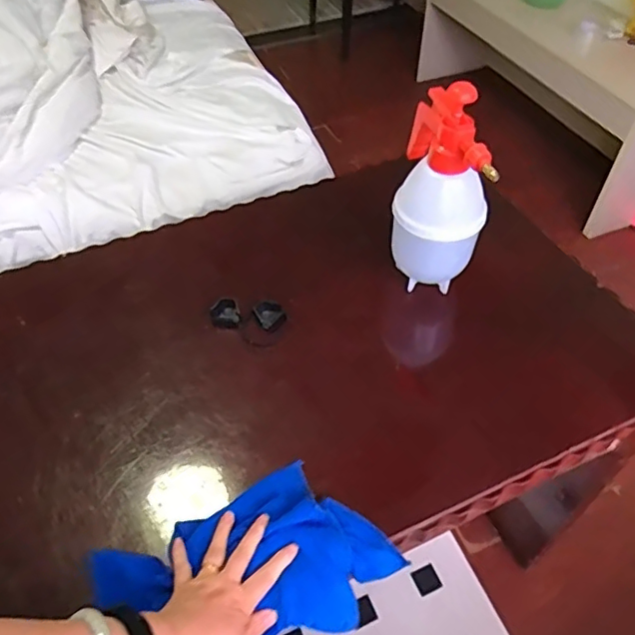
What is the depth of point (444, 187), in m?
0.65
